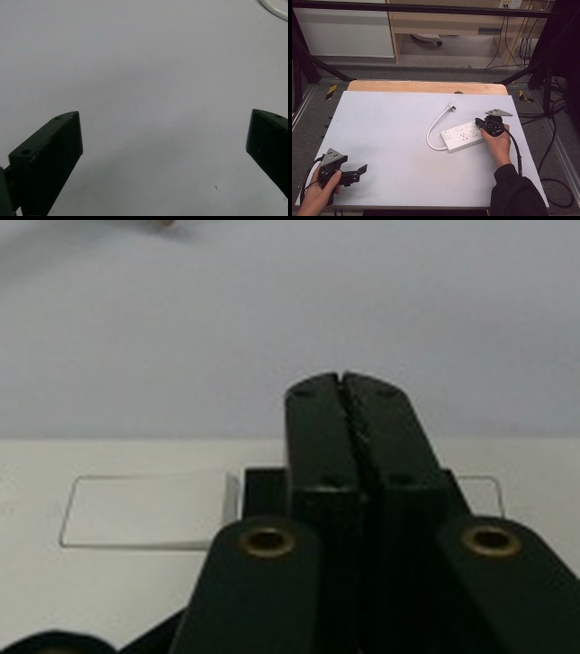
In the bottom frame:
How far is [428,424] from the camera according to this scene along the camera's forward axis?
154 mm

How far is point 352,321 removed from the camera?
174 mm

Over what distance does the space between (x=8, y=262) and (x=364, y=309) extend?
0.107 metres

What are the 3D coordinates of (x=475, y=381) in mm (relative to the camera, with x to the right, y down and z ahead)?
(44, -14, 161)

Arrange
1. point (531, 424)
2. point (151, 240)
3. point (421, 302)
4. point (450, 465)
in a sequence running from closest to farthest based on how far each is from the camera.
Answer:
1. point (450, 465)
2. point (531, 424)
3. point (421, 302)
4. point (151, 240)

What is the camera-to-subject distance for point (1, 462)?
0.126m

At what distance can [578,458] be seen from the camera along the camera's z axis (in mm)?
119

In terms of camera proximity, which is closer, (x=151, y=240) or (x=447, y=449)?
(x=447, y=449)

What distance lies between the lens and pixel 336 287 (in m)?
0.182

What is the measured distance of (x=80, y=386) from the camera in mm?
168

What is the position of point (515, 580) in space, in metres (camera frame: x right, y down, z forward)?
(0.021, 0.013, 0.065)

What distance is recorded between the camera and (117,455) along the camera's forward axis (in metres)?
0.125

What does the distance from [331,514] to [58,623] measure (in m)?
0.055

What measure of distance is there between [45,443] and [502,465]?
0.273 feet

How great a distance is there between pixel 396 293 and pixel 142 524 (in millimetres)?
98

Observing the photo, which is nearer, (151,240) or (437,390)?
(437,390)

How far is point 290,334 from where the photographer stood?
173 millimetres

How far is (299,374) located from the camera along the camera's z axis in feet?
0.542

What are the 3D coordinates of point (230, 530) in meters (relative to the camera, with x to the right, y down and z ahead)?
(-0.006, 0.010, 0.073)

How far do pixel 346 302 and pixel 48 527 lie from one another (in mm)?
97

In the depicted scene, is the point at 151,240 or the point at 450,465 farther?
the point at 151,240

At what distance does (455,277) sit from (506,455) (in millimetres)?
77

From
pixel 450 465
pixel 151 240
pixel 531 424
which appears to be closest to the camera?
pixel 450 465
